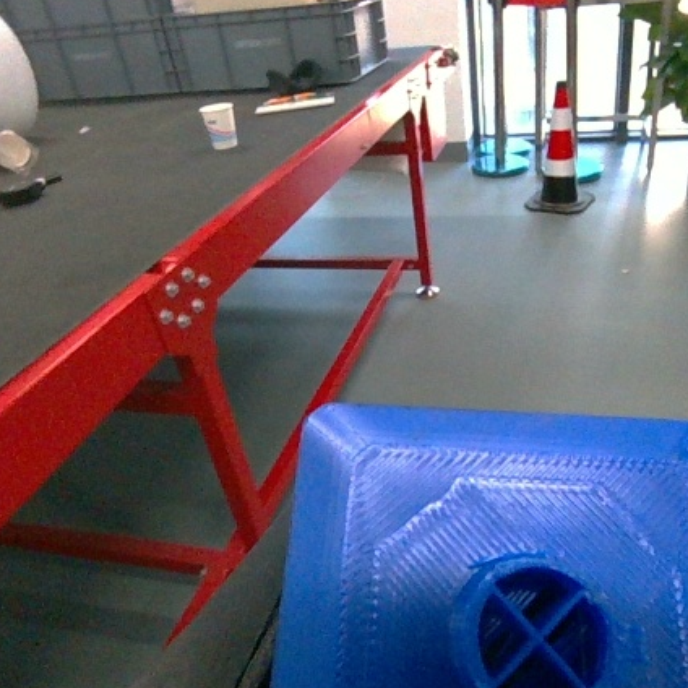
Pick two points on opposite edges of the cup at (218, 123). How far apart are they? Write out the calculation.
Actual size ≈ 9.1 cm
Endpoints: (216, 105), (222, 148)
Apparent size = sqrt((222 - 216)^2 + (148 - 105)^2) = 43 px
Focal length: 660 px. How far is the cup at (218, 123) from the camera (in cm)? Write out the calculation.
Depth = focal length * actual size / apparent size = 660 * 9.1 / 43 = 139.7 cm
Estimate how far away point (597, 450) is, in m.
0.067
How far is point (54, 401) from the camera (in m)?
0.712
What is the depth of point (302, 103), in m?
1.783
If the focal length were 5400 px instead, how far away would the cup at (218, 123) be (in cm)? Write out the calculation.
Depth = focal length * actual size / apparent size = 5400 * 9.1 / 43 = 1142.8 cm
